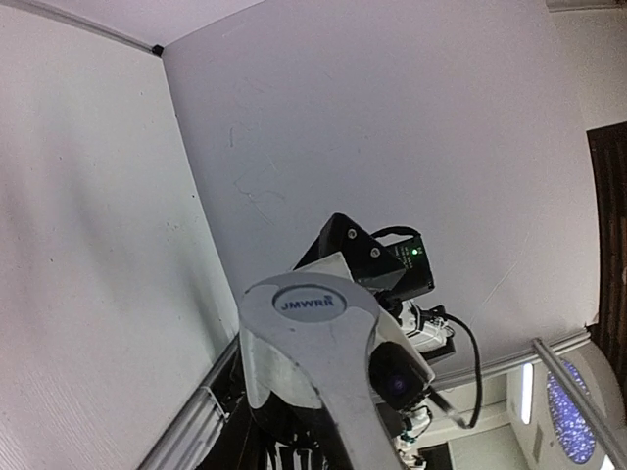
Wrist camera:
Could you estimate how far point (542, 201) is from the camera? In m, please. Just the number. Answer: 0.647
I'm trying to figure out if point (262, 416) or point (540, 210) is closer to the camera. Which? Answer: point (262, 416)
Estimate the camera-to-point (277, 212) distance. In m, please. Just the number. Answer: 0.775
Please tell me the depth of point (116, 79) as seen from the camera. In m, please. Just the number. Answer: 0.529
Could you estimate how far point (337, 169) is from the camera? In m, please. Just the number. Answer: 0.730
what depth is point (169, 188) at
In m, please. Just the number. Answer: 0.652
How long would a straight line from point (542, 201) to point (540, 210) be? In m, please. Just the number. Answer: 0.021
